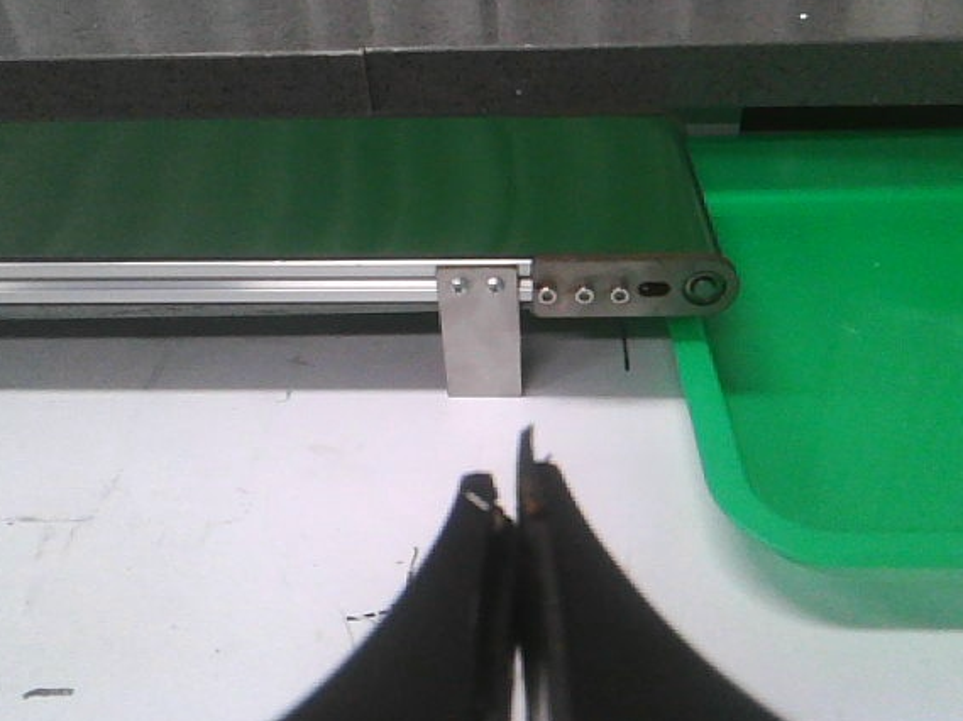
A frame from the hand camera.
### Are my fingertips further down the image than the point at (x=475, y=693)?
No.

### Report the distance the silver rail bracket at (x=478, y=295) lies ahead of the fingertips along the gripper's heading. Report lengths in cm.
Ignoring sideways offset, the silver rail bracket at (x=478, y=295) is ahead of the fingertips along the tool axis by 22 cm.

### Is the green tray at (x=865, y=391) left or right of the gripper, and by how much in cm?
The off-center distance of the green tray at (x=865, y=391) from the gripper centerline is 15 cm to the right.

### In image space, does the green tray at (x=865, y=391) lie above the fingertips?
Yes.

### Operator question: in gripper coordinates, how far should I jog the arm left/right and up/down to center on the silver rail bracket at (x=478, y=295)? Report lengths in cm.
Aligning the claw with the silver rail bracket at (x=478, y=295) in the end effector's frame takes 1 cm to the left and 4 cm down.

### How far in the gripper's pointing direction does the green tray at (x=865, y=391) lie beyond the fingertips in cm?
In the gripper's forward direction, the gap from the tips to the green tray at (x=865, y=391) measures 23 cm.

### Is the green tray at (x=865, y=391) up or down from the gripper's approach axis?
In the gripper's frame, pointing straight at the green tray at (x=865, y=391) requires the gripper to move down.

